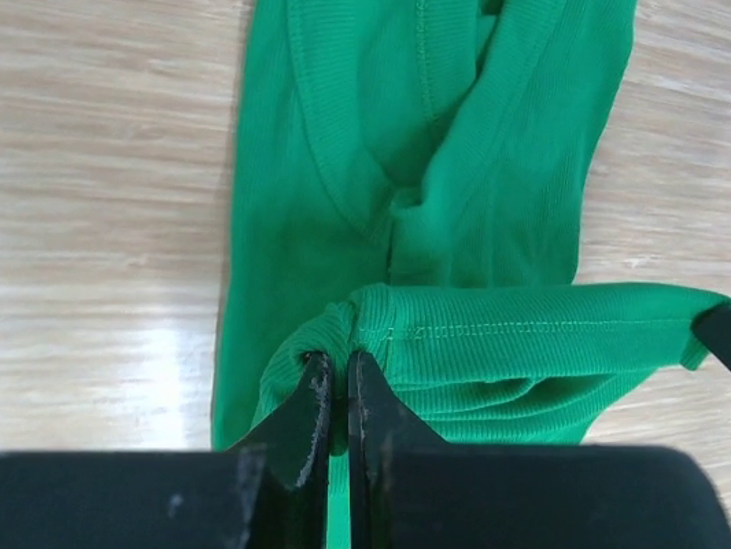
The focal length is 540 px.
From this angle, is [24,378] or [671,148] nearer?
[24,378]

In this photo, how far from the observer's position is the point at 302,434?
83 millimetres

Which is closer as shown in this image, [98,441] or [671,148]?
[98,441]

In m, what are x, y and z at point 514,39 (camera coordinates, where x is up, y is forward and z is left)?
(0.092, 0.214, -0.059)

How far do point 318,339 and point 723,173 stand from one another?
0.879 feet

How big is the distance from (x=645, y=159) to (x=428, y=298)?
0.593ft

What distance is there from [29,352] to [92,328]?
22 millimetres

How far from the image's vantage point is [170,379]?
21.0 cm

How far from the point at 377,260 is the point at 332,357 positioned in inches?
3.65

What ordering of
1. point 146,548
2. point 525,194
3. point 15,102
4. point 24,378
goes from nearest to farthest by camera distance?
point 146,548 < point 15,102 < point 24,378 < point 525,194

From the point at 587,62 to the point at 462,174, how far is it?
0.08 metres

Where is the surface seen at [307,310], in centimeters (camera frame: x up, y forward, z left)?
(-1.5, 21.4, 2.3)

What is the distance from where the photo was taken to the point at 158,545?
0.03 m

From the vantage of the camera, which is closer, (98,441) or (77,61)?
(77,61)

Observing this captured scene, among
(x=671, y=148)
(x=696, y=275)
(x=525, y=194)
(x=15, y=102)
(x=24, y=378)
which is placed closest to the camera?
(x=15, y=102)

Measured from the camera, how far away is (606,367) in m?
0.17

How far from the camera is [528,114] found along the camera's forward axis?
0.23 meters

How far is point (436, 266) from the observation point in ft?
0.72

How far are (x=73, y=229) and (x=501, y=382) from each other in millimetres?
152

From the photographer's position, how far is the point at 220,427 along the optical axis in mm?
216

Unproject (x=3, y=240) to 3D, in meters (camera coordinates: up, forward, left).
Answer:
(0.011, 0.177, 0.121)

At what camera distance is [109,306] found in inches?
7.67

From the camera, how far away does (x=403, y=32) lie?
0.668ft
